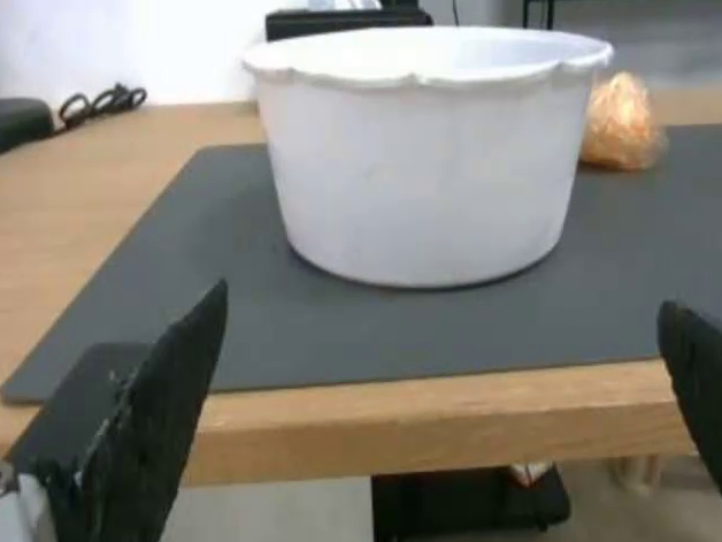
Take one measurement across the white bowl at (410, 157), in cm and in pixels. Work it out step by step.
Real size ~ 18.6 cm
Endpoints: (270, 157), (577, 157)
Size in pixels = 577 - 270 = 307 px
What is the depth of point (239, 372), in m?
0.285
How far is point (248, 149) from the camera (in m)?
0.618
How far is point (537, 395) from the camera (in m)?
0.273
